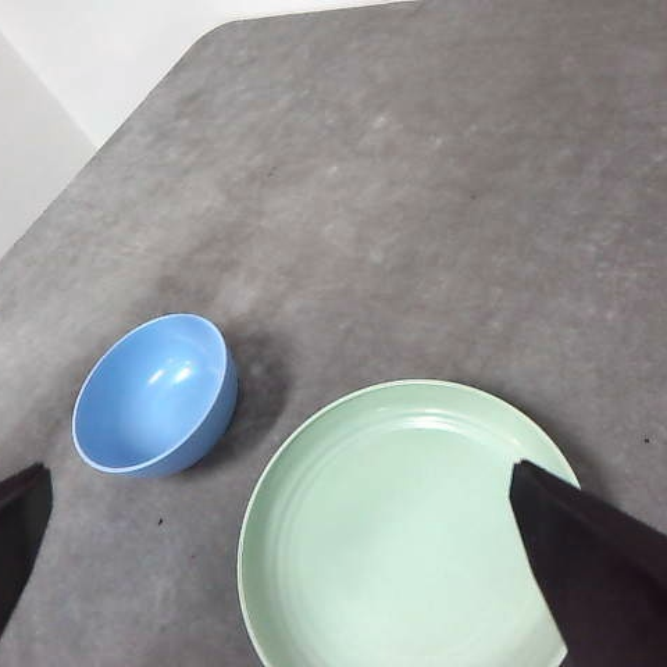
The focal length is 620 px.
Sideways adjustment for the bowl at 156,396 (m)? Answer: 0.104 m to the left
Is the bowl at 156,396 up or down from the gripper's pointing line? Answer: down
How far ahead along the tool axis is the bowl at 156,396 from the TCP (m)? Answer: approximately 0.363 m
